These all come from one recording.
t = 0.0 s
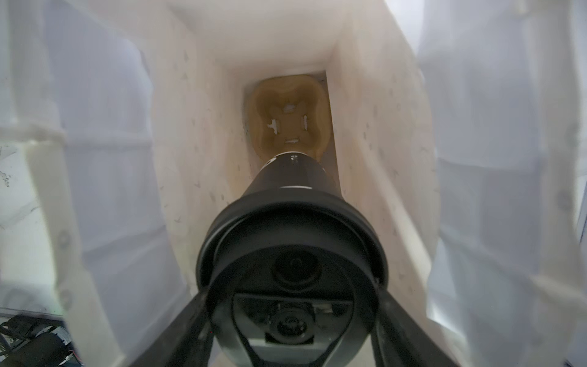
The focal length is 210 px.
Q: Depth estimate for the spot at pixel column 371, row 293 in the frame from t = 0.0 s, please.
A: 2.7 in
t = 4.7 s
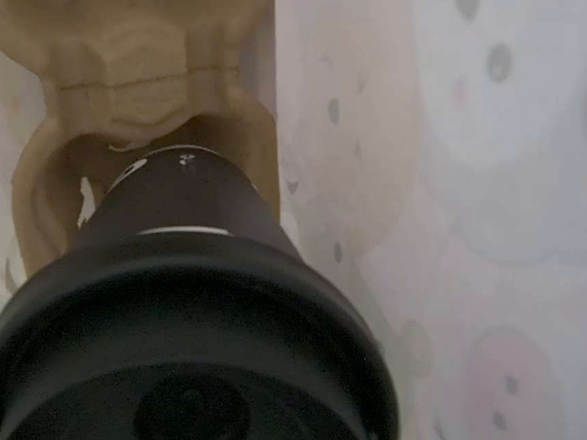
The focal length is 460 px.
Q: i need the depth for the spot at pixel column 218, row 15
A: 5.6 in
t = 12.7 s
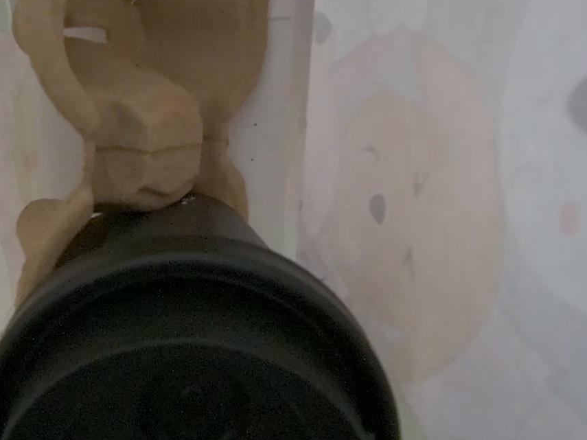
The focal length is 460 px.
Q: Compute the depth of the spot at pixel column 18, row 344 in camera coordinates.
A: 2.5 in
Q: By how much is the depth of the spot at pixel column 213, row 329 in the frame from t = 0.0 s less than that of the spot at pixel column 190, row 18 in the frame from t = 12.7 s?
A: 3.0 in
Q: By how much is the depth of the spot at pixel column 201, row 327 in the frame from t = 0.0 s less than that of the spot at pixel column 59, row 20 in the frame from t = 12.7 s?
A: 1.1 in
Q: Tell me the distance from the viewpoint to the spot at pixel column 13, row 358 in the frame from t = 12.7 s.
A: 2.5 in
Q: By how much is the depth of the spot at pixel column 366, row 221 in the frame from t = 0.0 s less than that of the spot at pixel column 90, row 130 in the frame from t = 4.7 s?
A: 2.0 in
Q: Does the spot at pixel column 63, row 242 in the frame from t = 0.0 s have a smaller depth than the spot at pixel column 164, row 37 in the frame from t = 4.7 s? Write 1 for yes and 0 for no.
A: 1
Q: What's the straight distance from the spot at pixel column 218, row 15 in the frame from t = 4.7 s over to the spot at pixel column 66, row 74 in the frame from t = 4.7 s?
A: 2.0 in
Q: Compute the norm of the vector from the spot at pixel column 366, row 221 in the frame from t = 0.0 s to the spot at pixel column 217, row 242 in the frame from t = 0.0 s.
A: 2.1 in
